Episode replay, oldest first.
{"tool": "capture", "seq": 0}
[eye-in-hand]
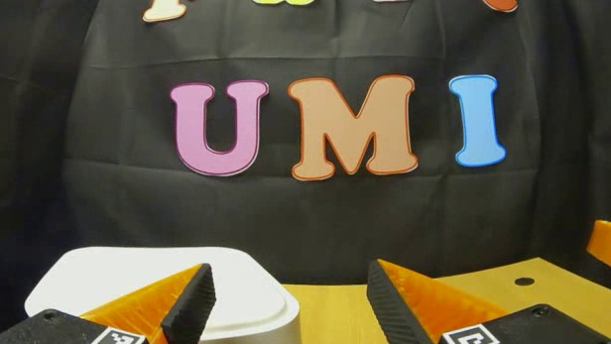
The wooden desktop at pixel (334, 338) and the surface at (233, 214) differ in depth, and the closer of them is the wooden desktop at pixel (334, 338).
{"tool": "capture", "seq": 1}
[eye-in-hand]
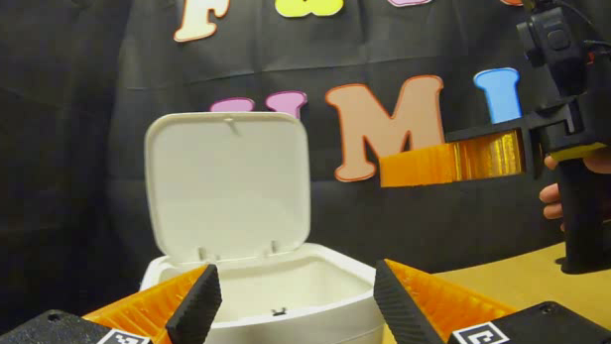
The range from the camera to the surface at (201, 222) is 339 millimeters.
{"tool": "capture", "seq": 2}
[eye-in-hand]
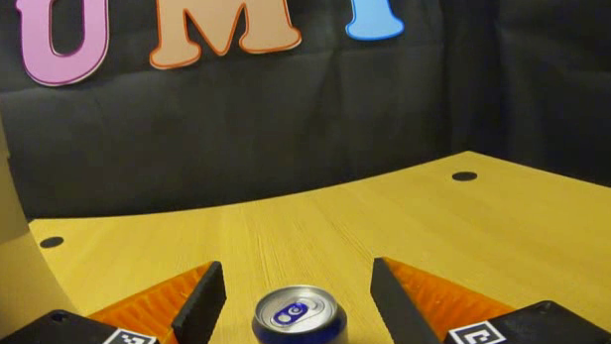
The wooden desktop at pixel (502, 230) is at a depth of 375 millimeters.
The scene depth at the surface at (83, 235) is 484 millimeters.
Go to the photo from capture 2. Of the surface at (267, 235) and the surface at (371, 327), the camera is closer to the surface at (371, 327).
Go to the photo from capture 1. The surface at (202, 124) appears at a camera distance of 322 millimeters.
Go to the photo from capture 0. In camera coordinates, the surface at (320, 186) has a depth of 794 millimeters.
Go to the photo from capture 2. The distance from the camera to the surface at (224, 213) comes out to 588 millimeters.
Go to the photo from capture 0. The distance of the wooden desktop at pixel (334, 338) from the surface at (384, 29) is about 851 millimeters.
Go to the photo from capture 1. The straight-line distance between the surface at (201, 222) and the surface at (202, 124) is 126 millimeters.
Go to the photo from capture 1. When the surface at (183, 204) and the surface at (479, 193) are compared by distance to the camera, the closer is the surface at (183, 204).
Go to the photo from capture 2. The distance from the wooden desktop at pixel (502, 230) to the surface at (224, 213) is 479 millimeters.
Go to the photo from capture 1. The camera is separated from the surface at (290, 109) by 841 millimeters.
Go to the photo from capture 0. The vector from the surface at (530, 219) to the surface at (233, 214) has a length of 857 millimeters.
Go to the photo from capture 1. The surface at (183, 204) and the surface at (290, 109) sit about 572 millimeters from each other.
